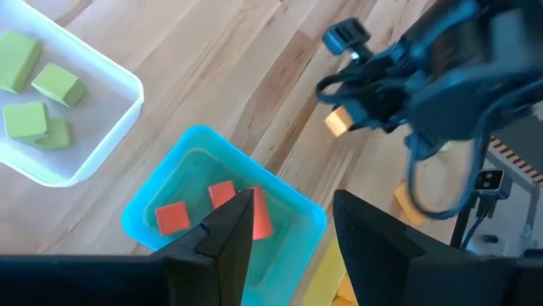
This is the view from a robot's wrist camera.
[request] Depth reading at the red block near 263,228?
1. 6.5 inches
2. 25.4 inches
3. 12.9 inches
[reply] 3
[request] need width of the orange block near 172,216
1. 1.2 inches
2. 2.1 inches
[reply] 1
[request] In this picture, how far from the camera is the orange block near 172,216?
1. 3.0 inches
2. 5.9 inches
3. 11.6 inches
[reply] 3
